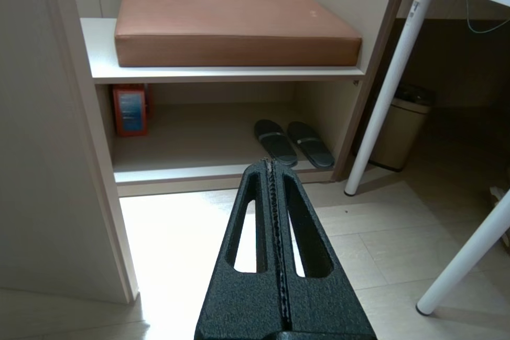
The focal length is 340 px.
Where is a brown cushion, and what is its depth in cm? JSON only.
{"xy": [174, 33], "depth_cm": 86.6}
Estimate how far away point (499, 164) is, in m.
1.393
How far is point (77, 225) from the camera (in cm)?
65.4
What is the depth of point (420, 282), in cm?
95.9
